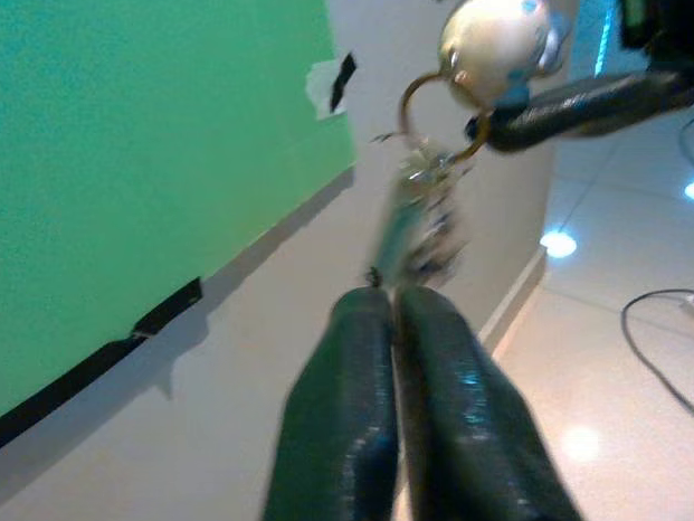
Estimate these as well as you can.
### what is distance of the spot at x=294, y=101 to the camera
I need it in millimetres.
356 millimetres

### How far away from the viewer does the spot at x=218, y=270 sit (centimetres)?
35.9 centimetres

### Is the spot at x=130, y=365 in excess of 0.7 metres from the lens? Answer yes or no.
no

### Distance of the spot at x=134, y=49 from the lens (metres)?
0.255 metres

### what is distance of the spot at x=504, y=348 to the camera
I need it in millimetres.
986 millimetres

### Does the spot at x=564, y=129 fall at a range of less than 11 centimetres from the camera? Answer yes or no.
no

